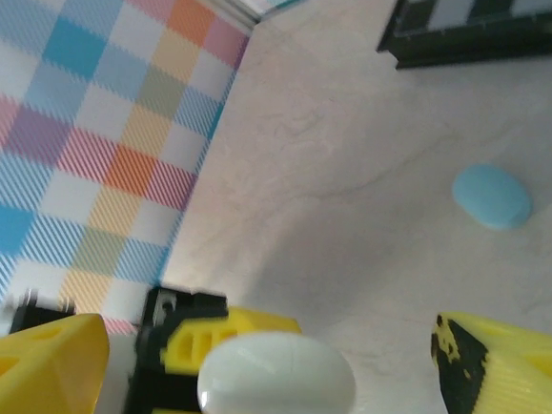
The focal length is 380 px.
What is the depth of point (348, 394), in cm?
10.9
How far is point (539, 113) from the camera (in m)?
0.310
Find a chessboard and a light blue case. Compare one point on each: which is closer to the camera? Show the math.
Chessboard: pixel (481, 9), depth ≈ 33.7 cm
Light blue case: pixel (492, 196), depth ≈ 29.3 cm
Comparison: 29.3 < 33.7
Closer to the camera: light blue case
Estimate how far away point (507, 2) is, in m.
0.319
